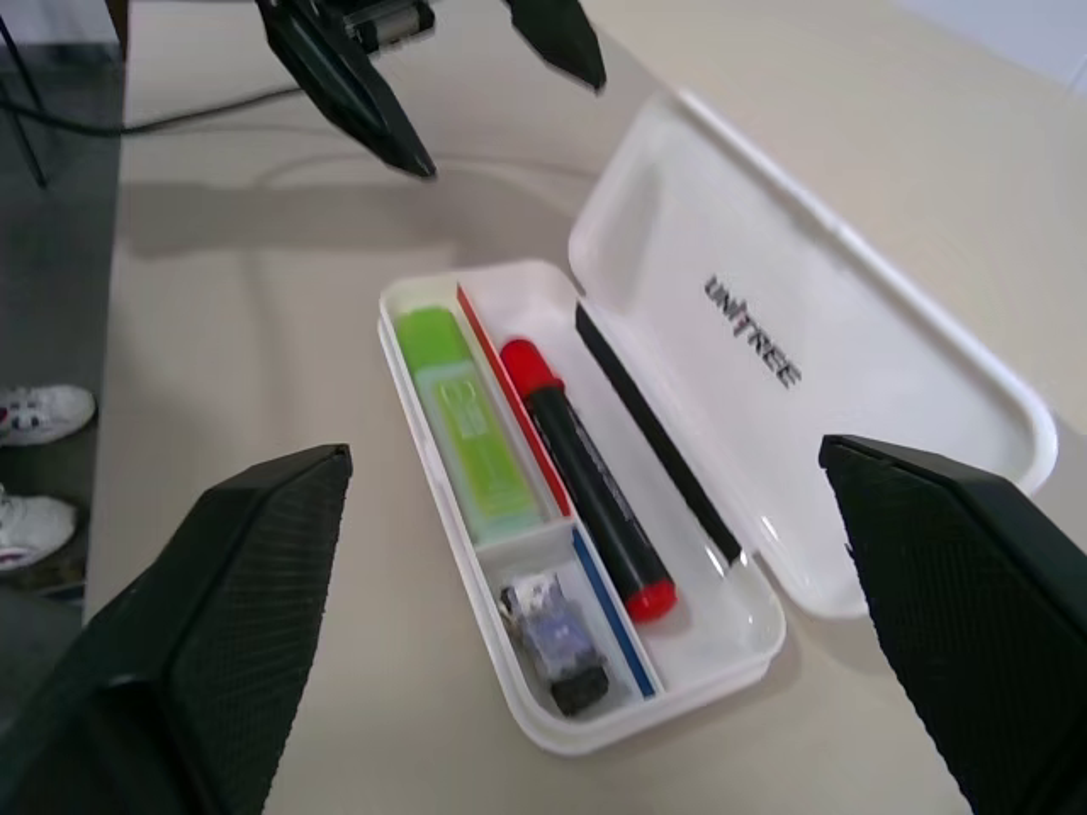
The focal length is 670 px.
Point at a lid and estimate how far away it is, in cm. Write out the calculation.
Pixel: (816, 347)
Endpoints: (692, 465), (880, 255)
Span in pixels = sqrt((880 - 692)^2 + (465 - 255)^2) = 282 px
Actual span: about 9.8 cm
Distance = focal length * actual span / span in pixels = 670 * 9.8 / 282 = 23.3 cm
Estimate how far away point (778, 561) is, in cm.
22.2
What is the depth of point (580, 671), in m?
0.20
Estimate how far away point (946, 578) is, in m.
0.07
